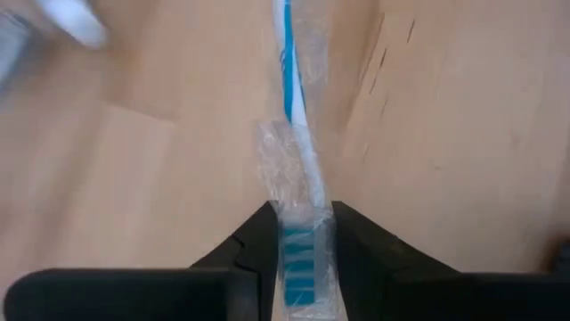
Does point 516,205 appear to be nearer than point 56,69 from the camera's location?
Yes

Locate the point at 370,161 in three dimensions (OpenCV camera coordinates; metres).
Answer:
(0.045, 0.000, 0.150)

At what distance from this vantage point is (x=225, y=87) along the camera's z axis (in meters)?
0.16

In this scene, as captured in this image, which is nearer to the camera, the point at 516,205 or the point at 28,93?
the point at 516,205

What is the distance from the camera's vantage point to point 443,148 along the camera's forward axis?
148 millimetres

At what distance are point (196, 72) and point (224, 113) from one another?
29 millimetres

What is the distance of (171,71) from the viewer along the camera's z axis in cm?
16.0

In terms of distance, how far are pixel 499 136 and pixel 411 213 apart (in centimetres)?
6.0

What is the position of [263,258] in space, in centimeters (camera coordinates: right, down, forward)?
(-0.4, 2.1, 6.4)

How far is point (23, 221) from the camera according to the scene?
6.26 inches

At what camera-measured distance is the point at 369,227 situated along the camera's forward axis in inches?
3.22

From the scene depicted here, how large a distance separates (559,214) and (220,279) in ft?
0.59

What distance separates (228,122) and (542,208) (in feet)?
0.54

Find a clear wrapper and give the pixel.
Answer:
(294,106)

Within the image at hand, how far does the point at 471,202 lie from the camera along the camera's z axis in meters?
0.14

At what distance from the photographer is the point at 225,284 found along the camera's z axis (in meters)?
0.04

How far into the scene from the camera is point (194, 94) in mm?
159
